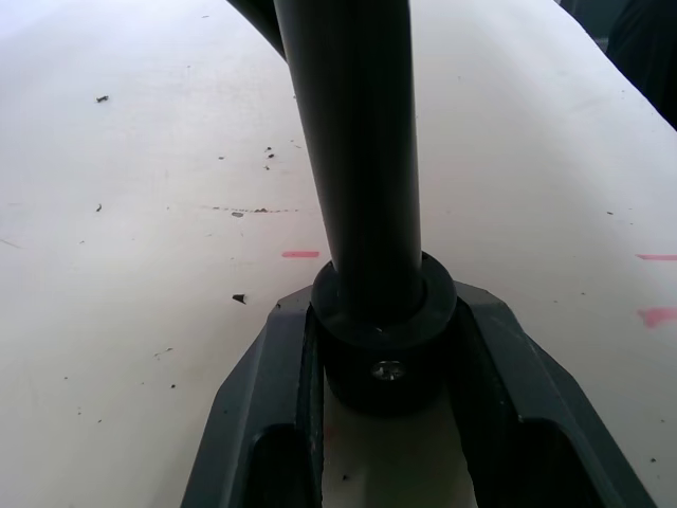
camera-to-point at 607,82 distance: 20.1 cm
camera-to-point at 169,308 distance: 12.1 cm
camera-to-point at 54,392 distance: 10.5 cm
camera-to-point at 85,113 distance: 21.6 cm
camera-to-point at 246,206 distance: 15.0 cm
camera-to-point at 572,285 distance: 11.7 cm
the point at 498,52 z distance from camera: 23.4 cm
